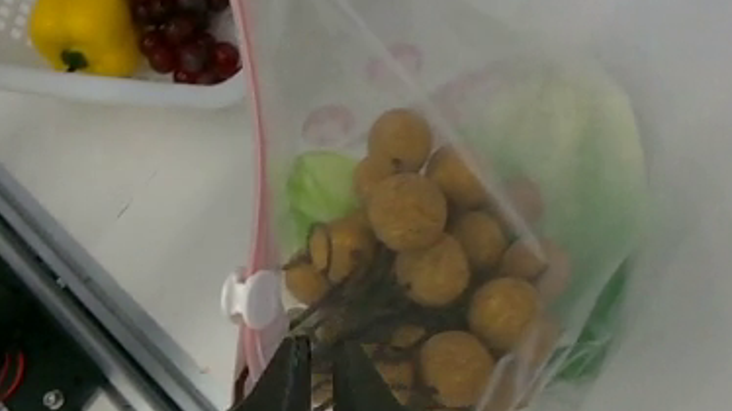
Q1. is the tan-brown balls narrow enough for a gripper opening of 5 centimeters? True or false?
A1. true

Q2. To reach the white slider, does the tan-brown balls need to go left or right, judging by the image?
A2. left

